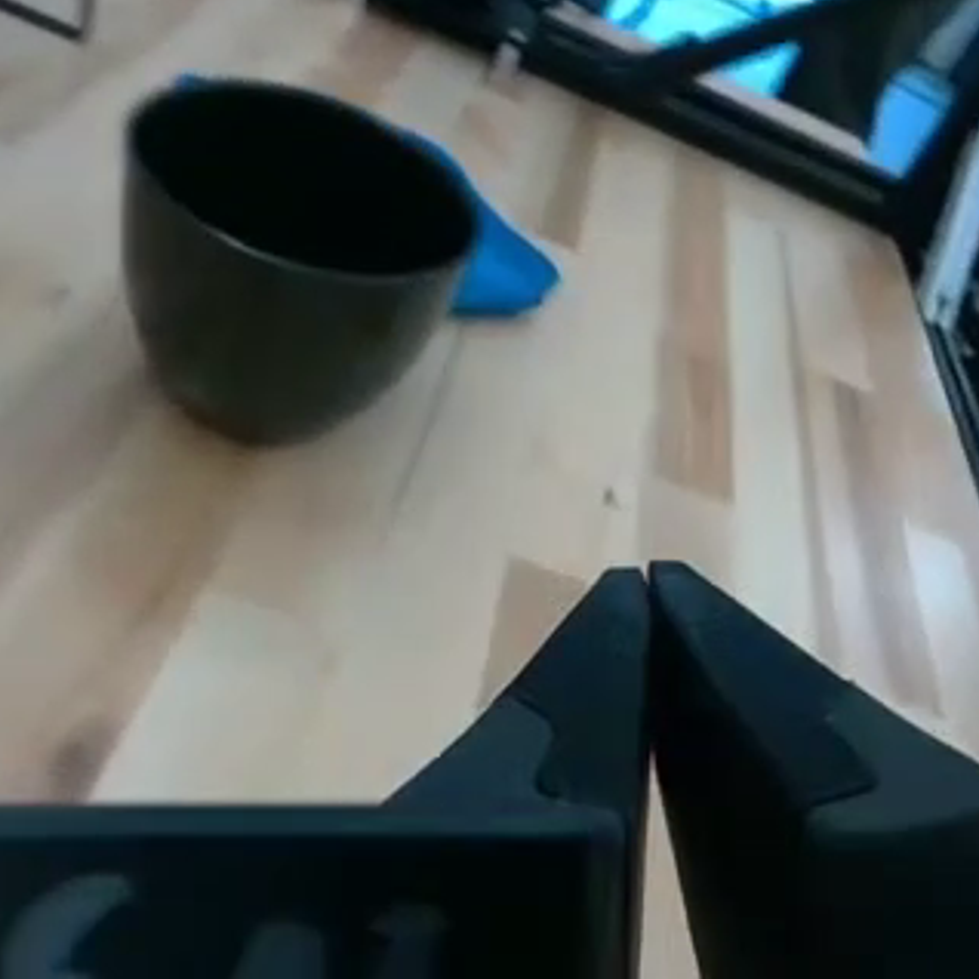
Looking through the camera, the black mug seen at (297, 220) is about thirty-six centimetres away.
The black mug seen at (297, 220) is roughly ten centimetres across.
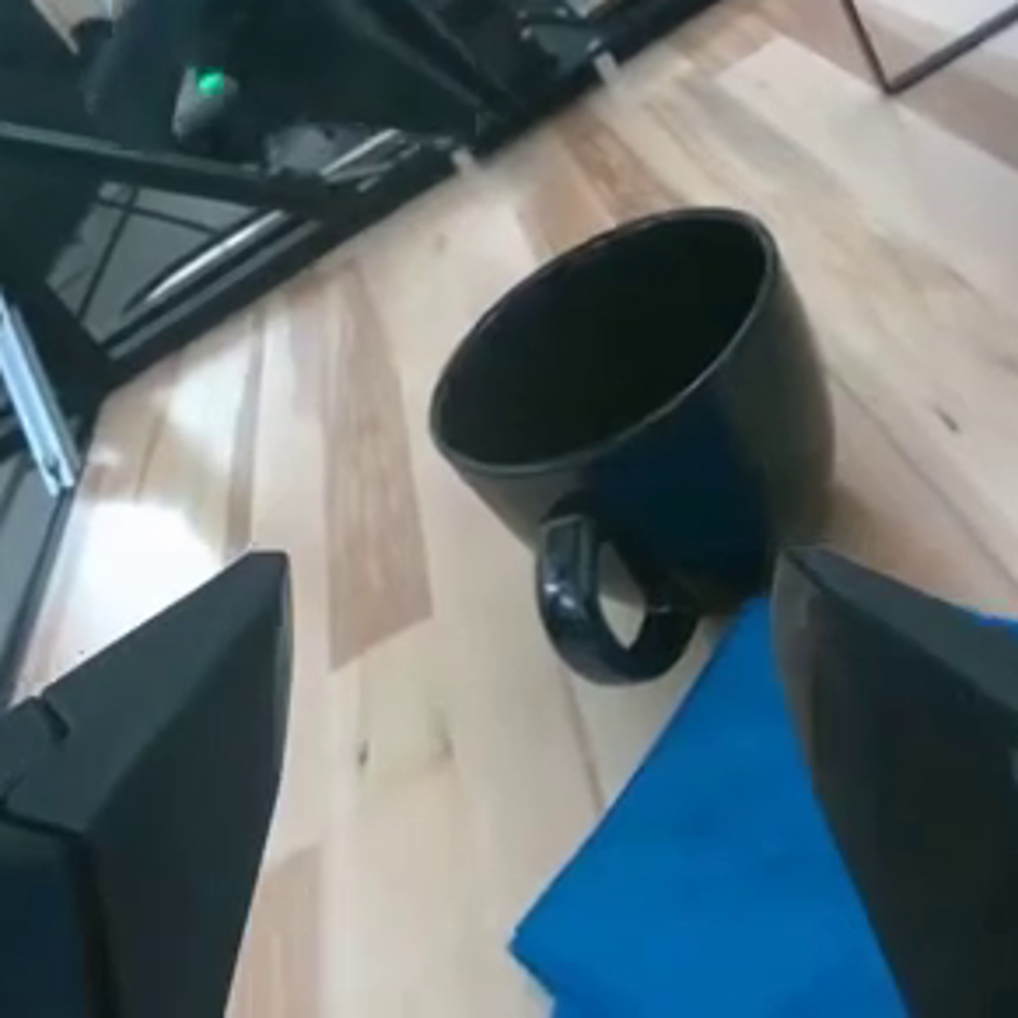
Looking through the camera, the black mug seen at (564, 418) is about thirty-eight centimetres away.
